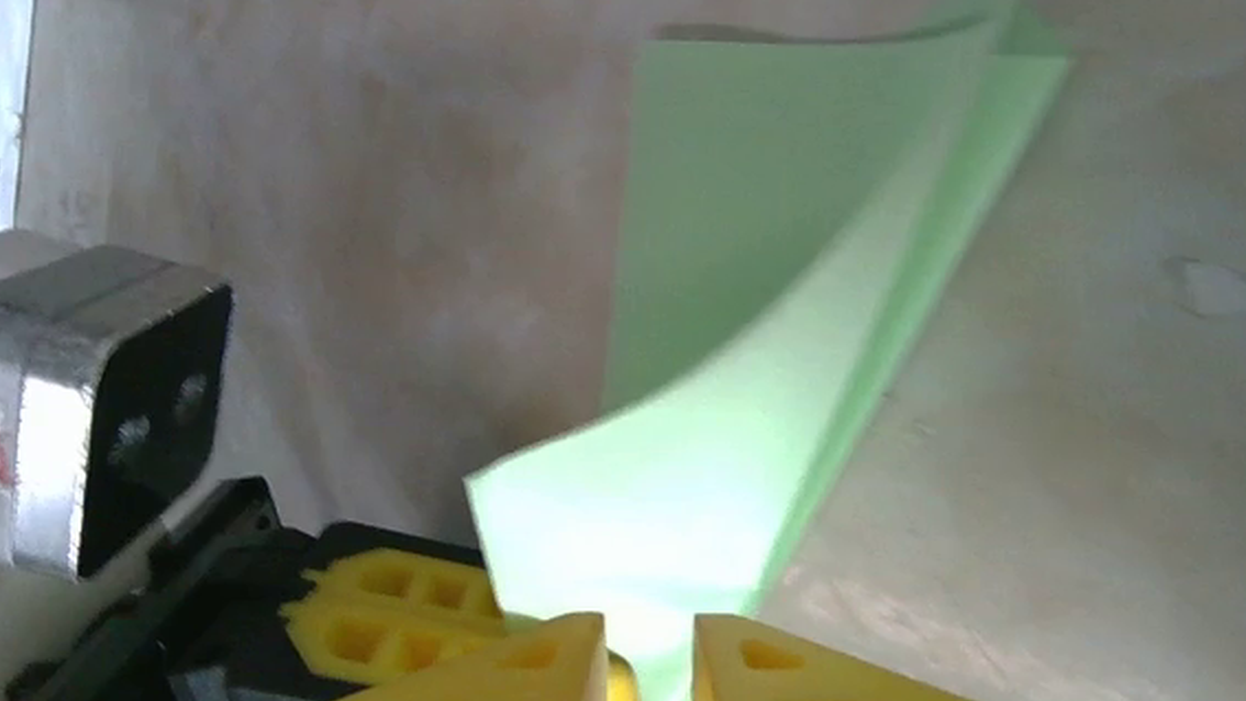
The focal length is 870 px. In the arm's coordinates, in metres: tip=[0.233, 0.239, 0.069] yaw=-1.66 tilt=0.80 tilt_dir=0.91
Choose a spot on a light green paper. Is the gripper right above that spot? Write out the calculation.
Light green paper: pixel (869, 150)
Going straight down, the gripper lands at: (895, 535)
Error right in the image ≈ -0.005 m
Error up in the image ≈ 0.062 m
Image right, in the arm's axes = (cos(yaw), sin(yaw)) = (cos(-1.66), sin(-1.66)) = (-0.089, -0.996)
Image up, in the arm's axes = (-sin(yaw), cos(yaw)) = (0.996, -0.089)
Move = error right × image right + error up × image up = -0.005 × (-0.089, -0.996) + 0.062 × (0.996, -0.089) = (0.062, -0.001) m
New position = tip + move = (0.233, 0.239) + (0.062, -0.001) = (0.295, 0.238) m
Distance to move = √(0.062² + (-0.001)²) = 0.062 m
Lined up (within 0.02 m)? 0.062 ≥ 0.02, so no
